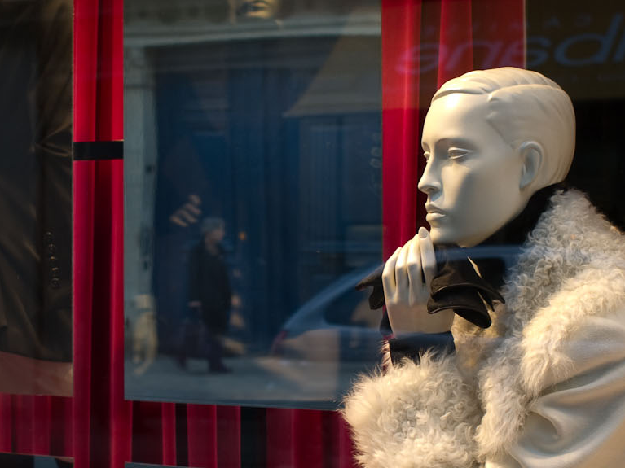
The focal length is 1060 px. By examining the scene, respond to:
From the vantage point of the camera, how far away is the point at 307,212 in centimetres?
288

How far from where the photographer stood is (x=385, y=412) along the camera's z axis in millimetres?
2455

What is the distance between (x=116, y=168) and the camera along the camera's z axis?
9.60ft

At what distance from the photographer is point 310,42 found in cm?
286

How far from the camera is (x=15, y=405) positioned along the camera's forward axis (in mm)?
2954

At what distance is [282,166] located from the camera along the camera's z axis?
113 inches

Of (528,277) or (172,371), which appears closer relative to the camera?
(528,277)

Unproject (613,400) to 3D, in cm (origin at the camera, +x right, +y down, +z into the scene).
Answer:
(66, 36, 233)

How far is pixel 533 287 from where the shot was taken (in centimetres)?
243

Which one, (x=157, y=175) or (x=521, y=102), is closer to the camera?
(x=521, y=102)

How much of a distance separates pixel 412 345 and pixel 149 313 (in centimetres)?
78

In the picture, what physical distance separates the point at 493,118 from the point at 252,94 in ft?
2.40

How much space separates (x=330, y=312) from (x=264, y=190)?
379mm

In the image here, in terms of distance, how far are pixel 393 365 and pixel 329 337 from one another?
13.6 inches

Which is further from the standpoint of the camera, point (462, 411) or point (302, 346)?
point (302, 346)

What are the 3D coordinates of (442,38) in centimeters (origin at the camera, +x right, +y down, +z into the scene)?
(34, -52, 283)

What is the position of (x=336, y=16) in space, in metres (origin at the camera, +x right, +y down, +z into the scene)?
(0.06, -0.58, 2.85)

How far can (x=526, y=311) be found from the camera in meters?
2.43

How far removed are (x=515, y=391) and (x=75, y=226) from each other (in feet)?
4.28

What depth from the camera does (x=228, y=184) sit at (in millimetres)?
2899

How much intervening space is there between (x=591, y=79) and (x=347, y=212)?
718 mm
